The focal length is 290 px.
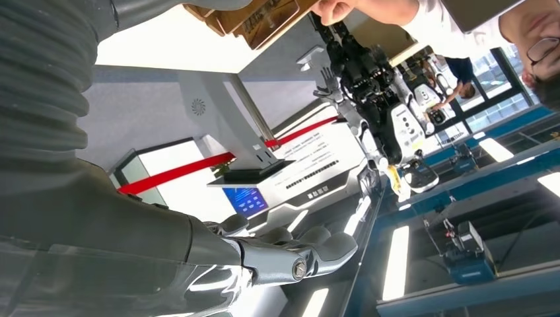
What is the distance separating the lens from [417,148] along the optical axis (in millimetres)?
2048

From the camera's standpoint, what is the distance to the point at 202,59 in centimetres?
57.2

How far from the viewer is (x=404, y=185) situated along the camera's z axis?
2.190 m

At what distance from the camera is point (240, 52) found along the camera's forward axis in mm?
636
